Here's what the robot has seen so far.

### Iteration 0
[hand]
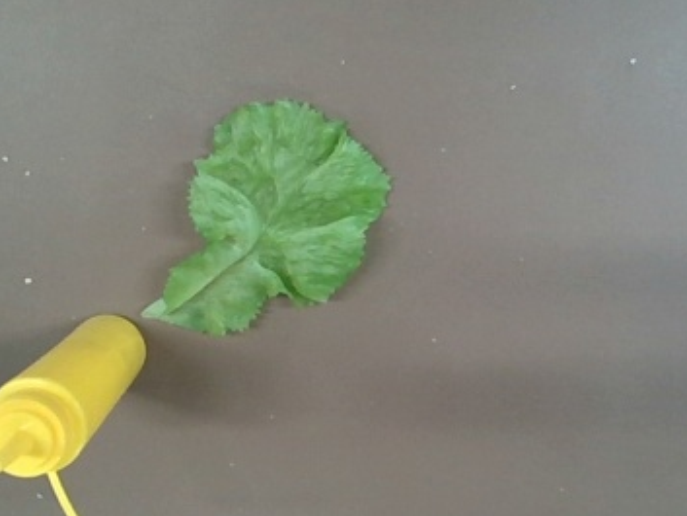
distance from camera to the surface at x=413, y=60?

45.5 cm

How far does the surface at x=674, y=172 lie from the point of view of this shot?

47.0 cm

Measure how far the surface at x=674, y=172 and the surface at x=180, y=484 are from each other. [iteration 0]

37.4 cm

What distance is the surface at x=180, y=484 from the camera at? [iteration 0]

49.6 cm


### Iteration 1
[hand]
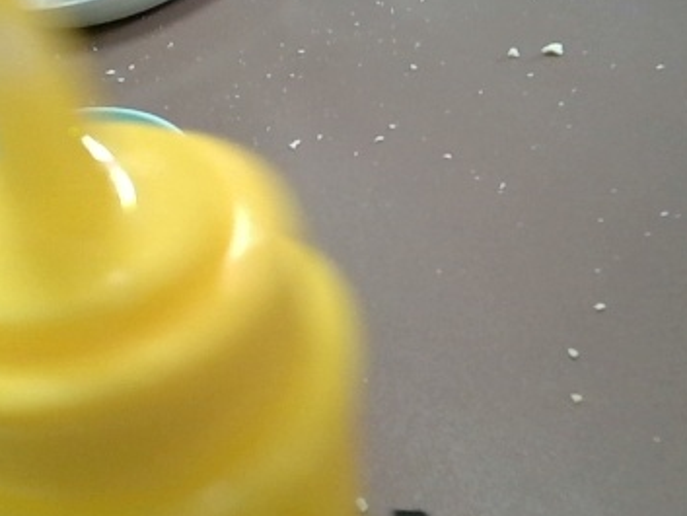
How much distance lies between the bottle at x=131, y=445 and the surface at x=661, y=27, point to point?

33.1 cm

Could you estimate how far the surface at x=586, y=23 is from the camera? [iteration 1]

35.3 cm

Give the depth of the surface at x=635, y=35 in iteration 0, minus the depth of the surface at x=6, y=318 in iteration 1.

38.5 cm


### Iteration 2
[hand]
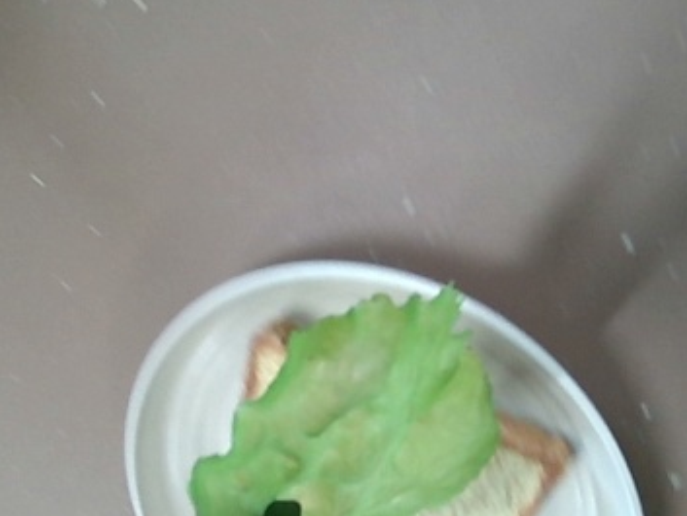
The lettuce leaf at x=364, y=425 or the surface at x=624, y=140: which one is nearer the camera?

the lettuce leaf at x=364, y=425

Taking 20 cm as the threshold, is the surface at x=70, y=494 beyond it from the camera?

yes

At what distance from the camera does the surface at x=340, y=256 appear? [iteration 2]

28.1 cm

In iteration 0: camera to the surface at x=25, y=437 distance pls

32.7 cm

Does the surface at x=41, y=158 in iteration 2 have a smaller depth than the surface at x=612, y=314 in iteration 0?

yes

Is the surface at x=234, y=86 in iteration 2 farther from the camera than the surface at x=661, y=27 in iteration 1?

no

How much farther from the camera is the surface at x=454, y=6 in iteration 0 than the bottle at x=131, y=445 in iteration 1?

37.5 cm

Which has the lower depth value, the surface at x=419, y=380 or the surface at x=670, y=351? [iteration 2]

the surface at x=419, y=380

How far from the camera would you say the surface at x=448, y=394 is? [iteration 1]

22.7 cm

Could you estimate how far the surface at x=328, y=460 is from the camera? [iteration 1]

9.1 cm

